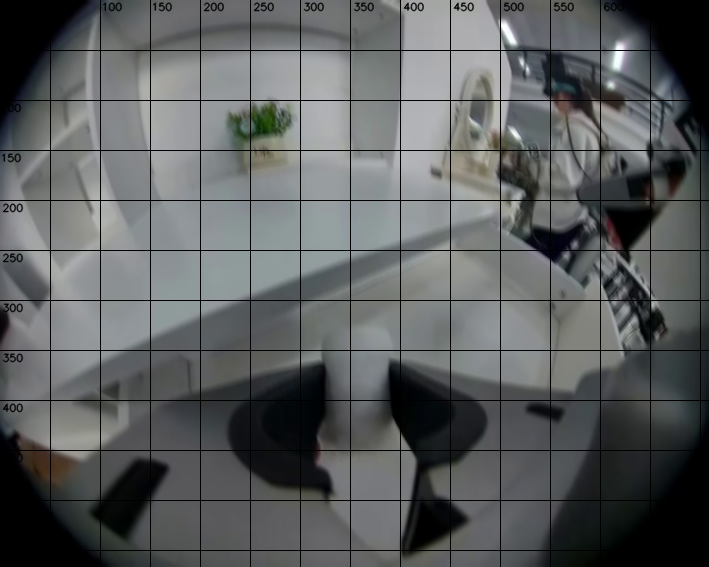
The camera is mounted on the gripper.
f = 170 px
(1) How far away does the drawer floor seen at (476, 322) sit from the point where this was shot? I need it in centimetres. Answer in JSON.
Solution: {"answer_cm": 19.5}
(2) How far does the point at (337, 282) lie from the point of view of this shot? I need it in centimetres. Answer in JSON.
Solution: {"answer_cm": 7.8}
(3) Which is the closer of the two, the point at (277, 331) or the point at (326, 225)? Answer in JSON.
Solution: {"answer": "point at (326, 225)"}
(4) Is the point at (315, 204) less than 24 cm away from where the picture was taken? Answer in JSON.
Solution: {"answer": true}
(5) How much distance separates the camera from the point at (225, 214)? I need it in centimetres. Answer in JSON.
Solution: {"answer_cm": 12.7}
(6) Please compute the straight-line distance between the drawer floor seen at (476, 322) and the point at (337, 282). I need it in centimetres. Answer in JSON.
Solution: {"answer_cm": 21.6}
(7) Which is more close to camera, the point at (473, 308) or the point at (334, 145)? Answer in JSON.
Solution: {"answer": "point at (473, 308)"}
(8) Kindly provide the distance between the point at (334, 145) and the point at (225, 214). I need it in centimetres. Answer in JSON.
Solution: {"answer_cm": 58.5}
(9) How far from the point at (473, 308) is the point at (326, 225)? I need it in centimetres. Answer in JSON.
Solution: {"answer_cm": 23.3}
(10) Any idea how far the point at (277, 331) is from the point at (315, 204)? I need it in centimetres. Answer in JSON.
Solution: {"answer_cm": 14.3}
